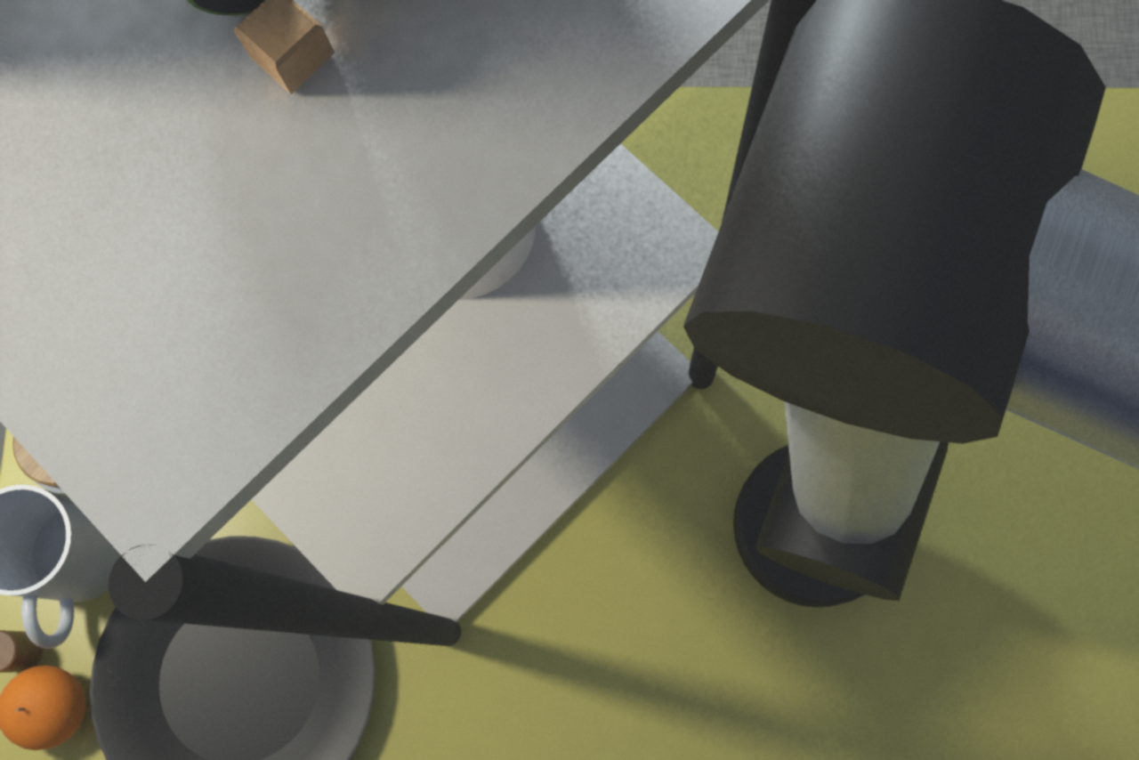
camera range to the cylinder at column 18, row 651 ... 0.917 metres
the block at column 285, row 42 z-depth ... 0.364 metres
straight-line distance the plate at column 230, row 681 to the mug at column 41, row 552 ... 0.186 metres
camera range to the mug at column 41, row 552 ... 0.971 metres
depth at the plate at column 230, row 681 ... 0.942 metres
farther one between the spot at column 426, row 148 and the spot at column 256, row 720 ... the spot at column 256, row 720
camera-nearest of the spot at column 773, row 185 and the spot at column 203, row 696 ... the spot at column 773, row 185
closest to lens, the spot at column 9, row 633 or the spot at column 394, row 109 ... the spot at column 394, row 109
